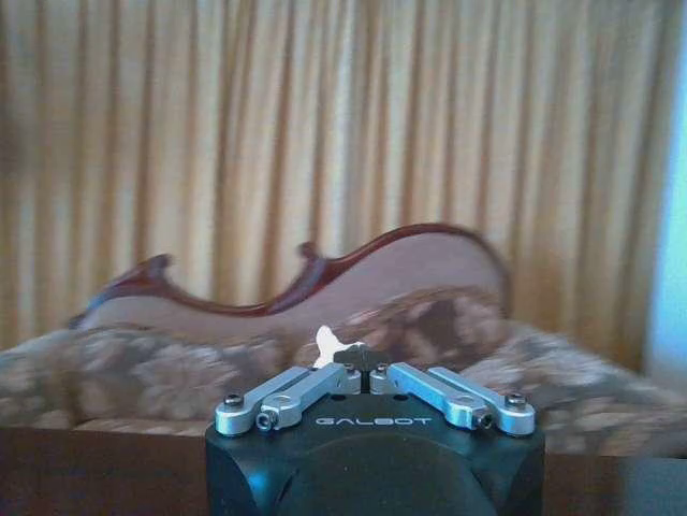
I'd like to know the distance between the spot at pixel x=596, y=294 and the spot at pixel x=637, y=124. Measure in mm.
907

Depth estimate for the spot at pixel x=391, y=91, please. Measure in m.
2.104

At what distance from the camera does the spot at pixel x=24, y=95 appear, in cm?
201.0

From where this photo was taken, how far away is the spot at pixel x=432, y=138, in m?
2.155

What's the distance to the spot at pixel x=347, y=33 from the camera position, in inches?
80.5

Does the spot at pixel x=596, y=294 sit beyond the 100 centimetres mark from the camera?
yes

